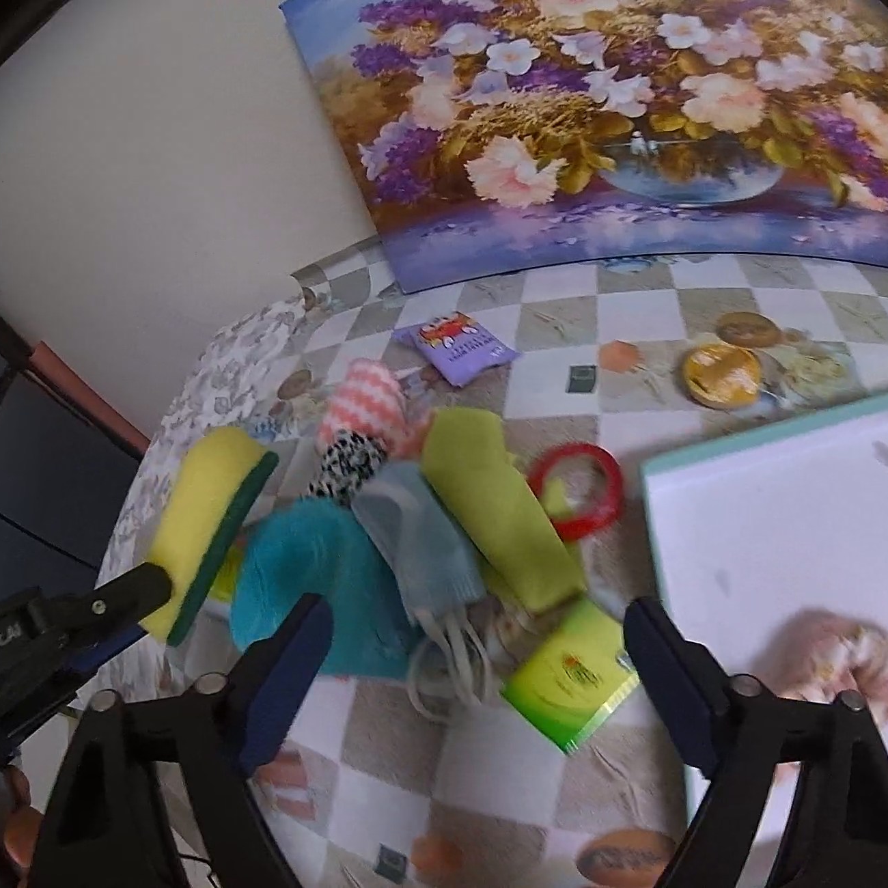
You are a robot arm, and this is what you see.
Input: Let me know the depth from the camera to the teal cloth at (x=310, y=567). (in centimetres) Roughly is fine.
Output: The camera is 17 cm from the teal cloth at (x=310, y=567).
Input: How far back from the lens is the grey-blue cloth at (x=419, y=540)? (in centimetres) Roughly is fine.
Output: Close to 20 cm.
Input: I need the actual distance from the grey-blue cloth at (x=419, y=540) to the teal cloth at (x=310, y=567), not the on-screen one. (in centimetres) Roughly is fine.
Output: Around 5 cm.
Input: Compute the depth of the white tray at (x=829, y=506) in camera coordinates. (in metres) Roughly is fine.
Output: The depth is 0.17 m.
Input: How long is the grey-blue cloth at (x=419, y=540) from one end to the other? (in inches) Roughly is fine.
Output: My estimate is 3 in.
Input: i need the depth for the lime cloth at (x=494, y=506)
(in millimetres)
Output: Around 225 mm.
